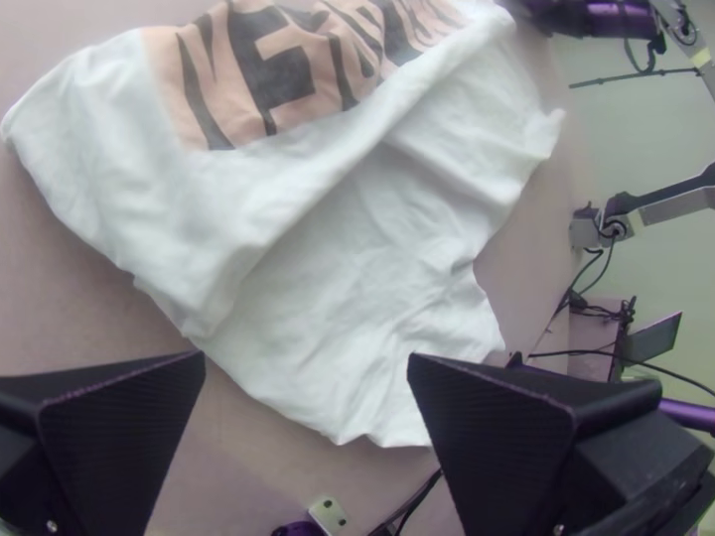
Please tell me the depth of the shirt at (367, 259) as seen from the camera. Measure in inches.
10.4
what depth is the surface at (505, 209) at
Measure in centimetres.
33.4
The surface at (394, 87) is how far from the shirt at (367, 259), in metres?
0.133
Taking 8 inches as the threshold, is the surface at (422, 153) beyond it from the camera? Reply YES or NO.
YES
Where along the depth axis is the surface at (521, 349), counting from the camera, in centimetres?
44.9
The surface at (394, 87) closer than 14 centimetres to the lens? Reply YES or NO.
NO
